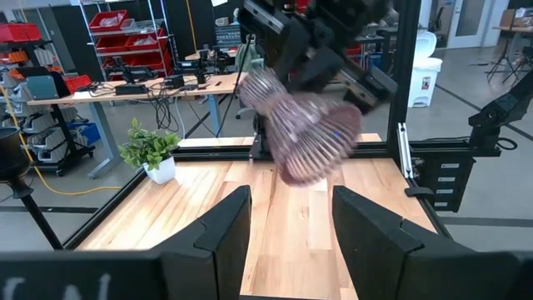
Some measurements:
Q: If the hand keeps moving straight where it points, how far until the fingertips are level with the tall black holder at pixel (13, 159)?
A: 0.064 metres forward.
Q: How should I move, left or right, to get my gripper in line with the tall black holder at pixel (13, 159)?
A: My answer: left.
